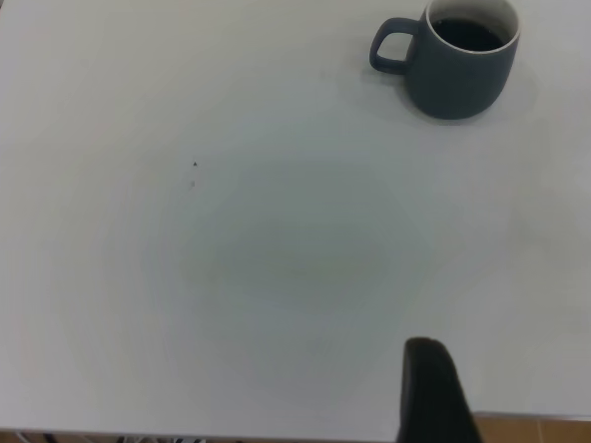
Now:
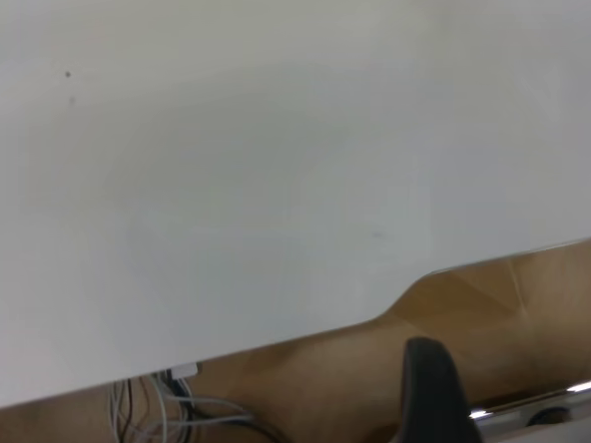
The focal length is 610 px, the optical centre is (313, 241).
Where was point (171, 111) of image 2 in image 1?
[273, 209]
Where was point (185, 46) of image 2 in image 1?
[298, 161]
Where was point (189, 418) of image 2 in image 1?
out of view
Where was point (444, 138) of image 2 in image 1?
[512, 288]
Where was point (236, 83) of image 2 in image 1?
[334, 199]
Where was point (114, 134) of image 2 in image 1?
[220, 216]
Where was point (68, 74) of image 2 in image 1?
[196, 163]
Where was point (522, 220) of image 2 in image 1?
[576, 382]
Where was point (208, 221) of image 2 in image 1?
[279, 309]
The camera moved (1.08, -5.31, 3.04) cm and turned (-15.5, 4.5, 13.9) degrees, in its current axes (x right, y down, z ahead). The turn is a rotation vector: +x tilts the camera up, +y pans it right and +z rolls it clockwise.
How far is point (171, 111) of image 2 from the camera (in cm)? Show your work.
In image 1: (273, 209)
Lens distortion: small
Corrected for the turn = (273, 209) rotated by (15.5, -4.5, -13.9) degrees = (194, 55)
Shift in y = 55 − 111 = -56 px
Pixels from centre = 55 − 241 = -186 px
Depth = (focal length × move down − pixels from centre × move ahead) / shift = (610 × (-5.31) − (-186) × 3.04) / (-56) = (-3239.1 − (-565.44)) / (-56) = -2673.66 / (-56) = 47.7 cm
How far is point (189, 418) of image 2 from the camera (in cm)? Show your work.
In image 1: out of view, so can't triangulate
Depth by eye ≈ 120.0 cm
